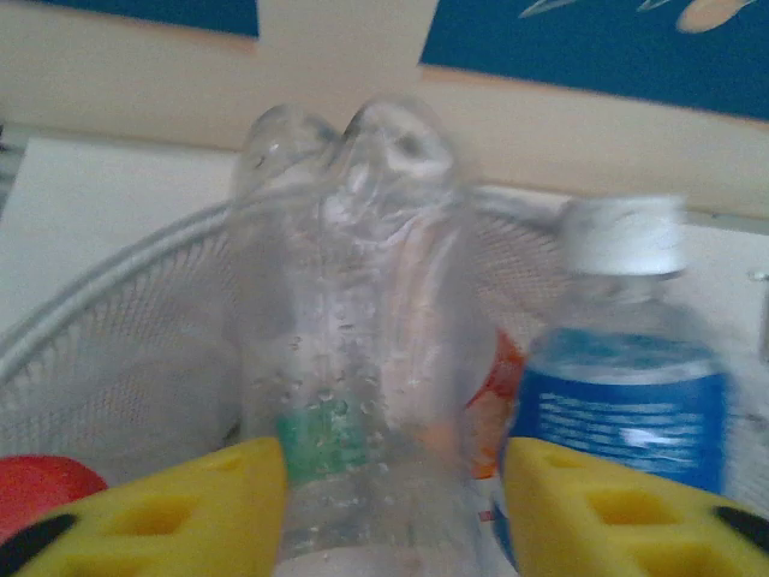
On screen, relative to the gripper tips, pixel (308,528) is lower.
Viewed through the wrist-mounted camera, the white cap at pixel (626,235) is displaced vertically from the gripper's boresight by 3 cm up.
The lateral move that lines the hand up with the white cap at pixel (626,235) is 6 cm right.
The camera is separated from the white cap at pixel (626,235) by 13 cm.
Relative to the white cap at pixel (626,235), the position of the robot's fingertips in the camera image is lower.
